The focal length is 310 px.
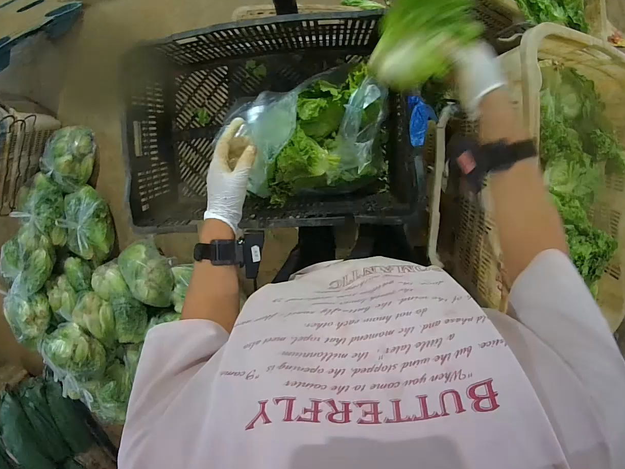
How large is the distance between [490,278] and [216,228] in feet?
1.741

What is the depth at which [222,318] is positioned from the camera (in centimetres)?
39.9

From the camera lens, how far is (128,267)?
1.167 metres

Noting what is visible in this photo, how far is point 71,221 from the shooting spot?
114.5cm

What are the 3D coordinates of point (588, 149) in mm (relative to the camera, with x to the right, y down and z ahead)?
(624, -180, 483)

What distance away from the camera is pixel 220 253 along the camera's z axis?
419 millimetres

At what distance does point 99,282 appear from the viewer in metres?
1.160

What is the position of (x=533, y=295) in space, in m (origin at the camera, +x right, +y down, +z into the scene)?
(0.232, 0.069, 0.267)

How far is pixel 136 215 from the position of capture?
595mm

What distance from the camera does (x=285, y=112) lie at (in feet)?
1.715

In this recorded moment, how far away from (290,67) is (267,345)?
65.0 centimetres

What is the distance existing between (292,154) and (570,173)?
0.583 m

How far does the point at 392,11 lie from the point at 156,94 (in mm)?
620

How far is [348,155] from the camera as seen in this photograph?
59.6 centimetres

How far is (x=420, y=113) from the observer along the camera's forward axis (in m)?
0.500

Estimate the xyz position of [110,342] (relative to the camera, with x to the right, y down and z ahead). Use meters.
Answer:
(-0.916, 0.505, 1.147)

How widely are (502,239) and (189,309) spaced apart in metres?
0.420
